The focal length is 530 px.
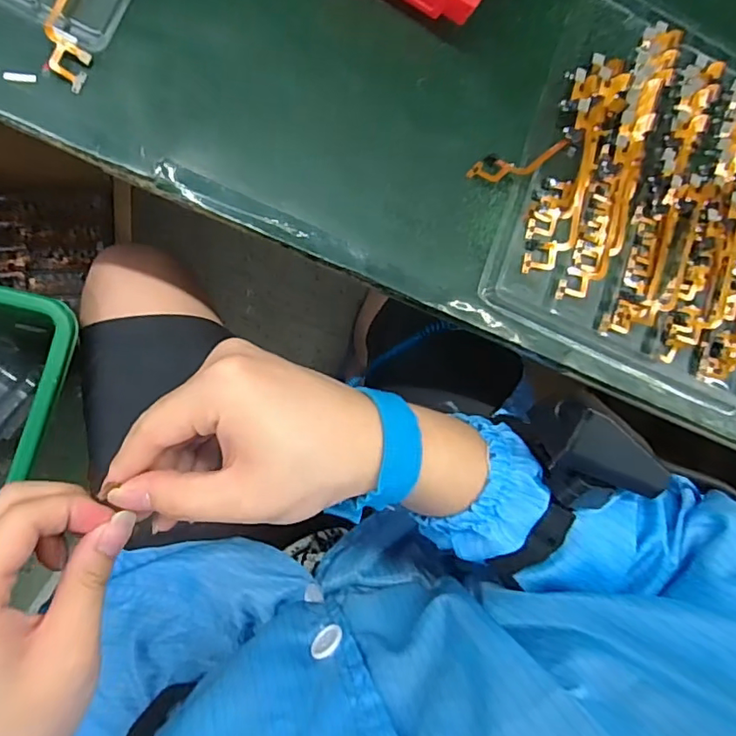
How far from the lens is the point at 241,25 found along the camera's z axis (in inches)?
12.97

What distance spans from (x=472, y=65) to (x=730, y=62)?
22.5 centimetres

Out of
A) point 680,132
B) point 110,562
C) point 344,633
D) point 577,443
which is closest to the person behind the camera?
point 110,562

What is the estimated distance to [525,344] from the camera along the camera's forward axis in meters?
0.387

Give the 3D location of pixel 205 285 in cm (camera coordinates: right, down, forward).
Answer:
(-33.3, -17.0, 103.9)

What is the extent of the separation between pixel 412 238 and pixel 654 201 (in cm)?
19.1

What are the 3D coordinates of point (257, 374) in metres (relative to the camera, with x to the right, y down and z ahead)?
(-0.045, 0.002, 0.211)

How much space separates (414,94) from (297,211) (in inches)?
4.88

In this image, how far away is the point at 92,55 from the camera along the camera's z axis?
0.298 metres

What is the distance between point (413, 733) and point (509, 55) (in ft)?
1.371

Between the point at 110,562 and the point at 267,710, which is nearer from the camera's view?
the point at 110,562

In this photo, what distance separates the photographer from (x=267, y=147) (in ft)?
1.094

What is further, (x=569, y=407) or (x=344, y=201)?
(x=344, y=201)

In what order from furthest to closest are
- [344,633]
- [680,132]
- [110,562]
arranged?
1. [680,132]
2. [344,633]
3. [110,562]

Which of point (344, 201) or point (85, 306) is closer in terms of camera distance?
point (344, 201)

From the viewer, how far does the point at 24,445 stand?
0.406 m

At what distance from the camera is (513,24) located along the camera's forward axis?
0.390 metres

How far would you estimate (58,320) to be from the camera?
16.48 inches

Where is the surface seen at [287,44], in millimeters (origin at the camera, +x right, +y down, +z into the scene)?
(-55, -219, 340)

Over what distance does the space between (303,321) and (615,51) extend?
0.743 m

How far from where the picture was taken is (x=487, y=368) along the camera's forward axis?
1.822ft

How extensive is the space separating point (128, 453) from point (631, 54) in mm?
456

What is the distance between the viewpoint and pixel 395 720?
0.780ft
